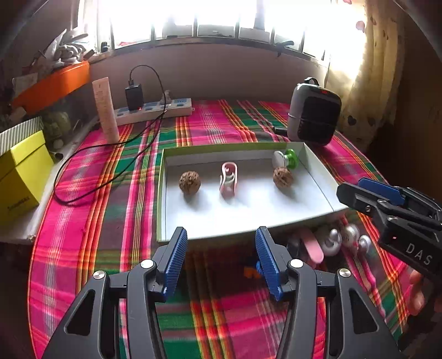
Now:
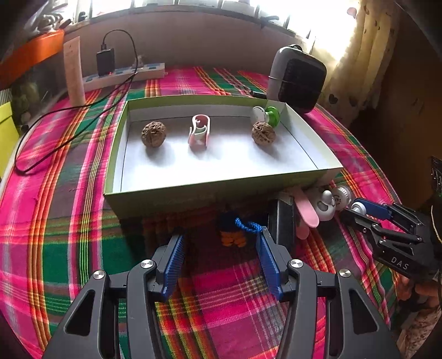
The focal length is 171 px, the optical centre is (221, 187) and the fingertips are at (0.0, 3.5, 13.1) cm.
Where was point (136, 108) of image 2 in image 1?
[171, 155]
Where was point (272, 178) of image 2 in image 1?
[286, 226]
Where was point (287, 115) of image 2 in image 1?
[305, 154]
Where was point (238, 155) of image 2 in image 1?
[262, 200]
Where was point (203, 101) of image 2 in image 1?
[230, 148]
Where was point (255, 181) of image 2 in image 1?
[273, 229]
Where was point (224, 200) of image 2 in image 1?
[249, 243]
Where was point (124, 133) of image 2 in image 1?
[164, 180]
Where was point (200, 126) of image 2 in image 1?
[228, 174]
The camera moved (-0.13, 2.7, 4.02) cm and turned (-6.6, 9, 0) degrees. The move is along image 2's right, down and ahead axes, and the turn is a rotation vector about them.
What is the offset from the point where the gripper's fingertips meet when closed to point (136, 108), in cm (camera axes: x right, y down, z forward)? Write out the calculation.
Match in image 1: (171, 155)
Lens distortion: too large to triangulate
Depth ≈ 18.2 cm
Right of the camera ≈ -10.8 cm
Down from the camera ≈ -10.2 cm
Offset = (right, down, depth) - fingertips = (-10.8, -10.2, 18.2) - (0.0, 3.5, 13.1) = (-10.8, -13.7, 5.1) cm
Between the fingers? no
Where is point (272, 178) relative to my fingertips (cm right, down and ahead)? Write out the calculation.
Match in image 1: (286, 226)
Lens distortion: too large to triangulate
Depth ≈ 13.2 cm
Right of the camera ≈ 4.1 cm
Down from the camera ≈ -0.7 cm
Offset = (right, down, depth) - fingertips = (4.1, -0.7, 13.2) - (0.0, 3.5, 13.1) = (4.1, -4.2, 0.1) cm
Between the fingers? no
